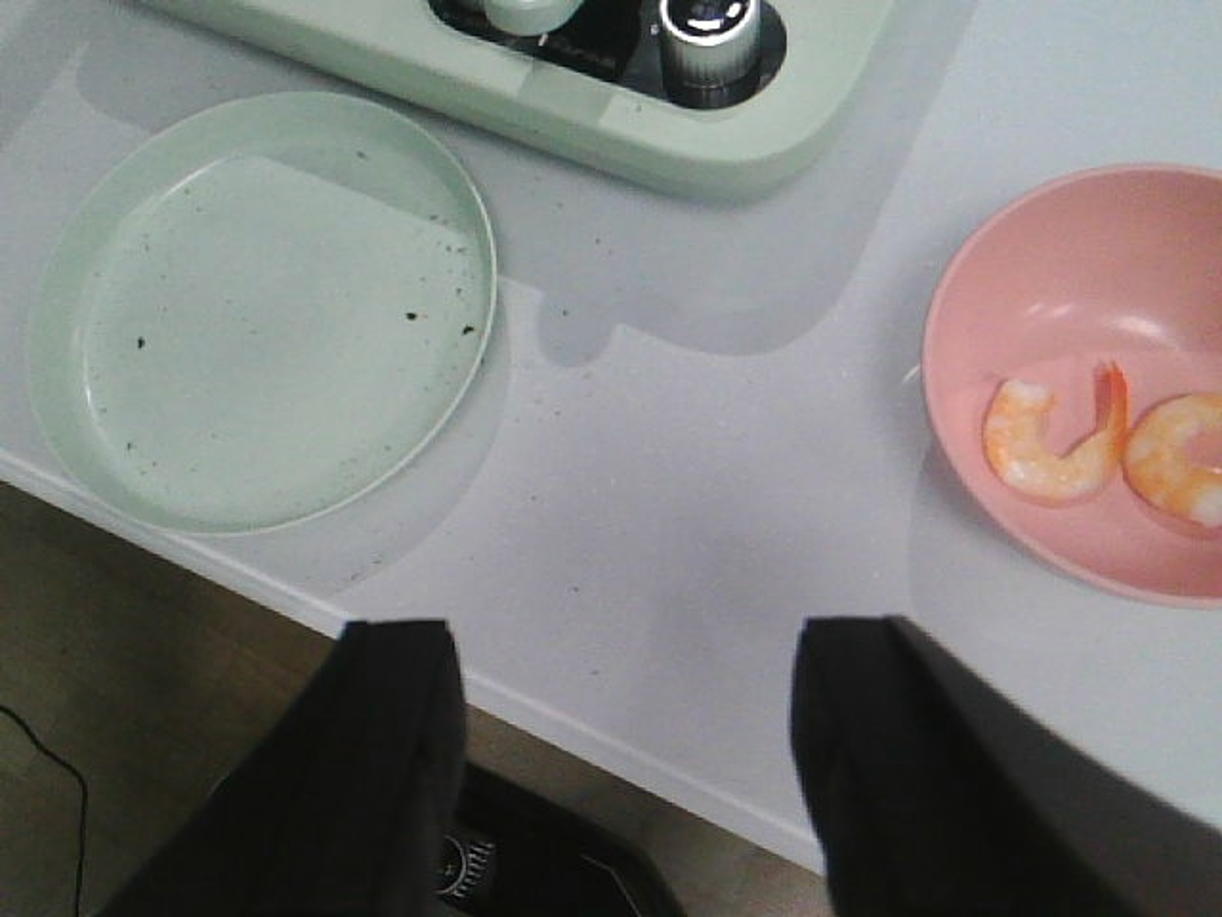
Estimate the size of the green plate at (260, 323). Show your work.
Physical span ≈ 18.7 cm
Edge pixels: (40, 423), (482, 202)
Span in pixels = √((482 - 40)² + (423 - 202)²) = 494 px
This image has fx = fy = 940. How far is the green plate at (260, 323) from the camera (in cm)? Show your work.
Distance from the camera = focal length · physical span / span in pixels = 940 · 18.7 / 494 = 35.6 cm
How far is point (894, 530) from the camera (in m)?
0.33
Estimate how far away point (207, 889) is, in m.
0.07
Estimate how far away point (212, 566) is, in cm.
35.3
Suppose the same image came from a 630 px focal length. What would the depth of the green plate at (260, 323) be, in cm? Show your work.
Distance from the camera = focal length · physical span / span in pixels = 630 · 18.7 / 494 = 23.8 cm
